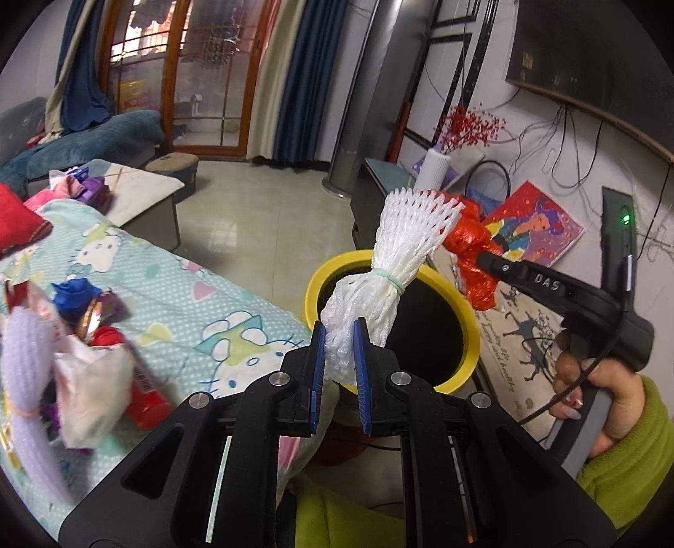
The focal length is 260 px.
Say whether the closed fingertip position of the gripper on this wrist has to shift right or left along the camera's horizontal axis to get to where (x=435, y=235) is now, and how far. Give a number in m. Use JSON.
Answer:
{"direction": "right", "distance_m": 0.064}

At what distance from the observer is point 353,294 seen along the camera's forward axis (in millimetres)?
136

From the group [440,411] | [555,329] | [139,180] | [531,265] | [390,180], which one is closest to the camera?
[440,411]

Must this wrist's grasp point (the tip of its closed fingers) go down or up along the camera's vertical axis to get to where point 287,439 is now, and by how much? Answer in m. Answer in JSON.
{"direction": "down", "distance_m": 0.092}

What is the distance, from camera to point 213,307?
0.758 ft

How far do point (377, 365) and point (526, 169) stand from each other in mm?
954

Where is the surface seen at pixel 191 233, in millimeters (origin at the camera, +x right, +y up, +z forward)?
(-725, 173, 1142)

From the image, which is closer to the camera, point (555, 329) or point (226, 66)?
point (555, 329)

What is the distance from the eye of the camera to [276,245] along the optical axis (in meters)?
1.231

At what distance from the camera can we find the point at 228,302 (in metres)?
0.241

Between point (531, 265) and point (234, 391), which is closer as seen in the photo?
point (531, 265)

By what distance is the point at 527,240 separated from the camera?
624 millimetres

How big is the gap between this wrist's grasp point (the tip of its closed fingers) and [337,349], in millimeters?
13

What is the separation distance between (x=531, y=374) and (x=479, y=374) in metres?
0.147

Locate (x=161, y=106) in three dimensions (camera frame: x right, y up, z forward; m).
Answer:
(-1.513, 1.397, 1.530)

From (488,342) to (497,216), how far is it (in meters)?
0.495

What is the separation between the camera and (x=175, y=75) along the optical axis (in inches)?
54.88

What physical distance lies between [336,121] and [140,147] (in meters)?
1.527

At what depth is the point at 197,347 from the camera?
191 mm

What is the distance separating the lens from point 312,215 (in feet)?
4.960

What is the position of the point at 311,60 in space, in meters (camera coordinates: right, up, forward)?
(-0.170, 1.394, 1.322)

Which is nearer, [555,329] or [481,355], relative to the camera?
[481,355]

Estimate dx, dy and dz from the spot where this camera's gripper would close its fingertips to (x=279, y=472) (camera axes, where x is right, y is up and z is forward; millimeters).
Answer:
(-41, -113, 11)

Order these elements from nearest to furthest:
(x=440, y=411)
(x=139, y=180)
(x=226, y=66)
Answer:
(x=440, y=411)
(x=139, y=180)
(x=226, y=66)

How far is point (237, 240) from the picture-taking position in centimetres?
119.4

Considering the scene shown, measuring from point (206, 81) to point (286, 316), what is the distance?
231.6 centimetres

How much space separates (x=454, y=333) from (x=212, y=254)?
3.402 ft
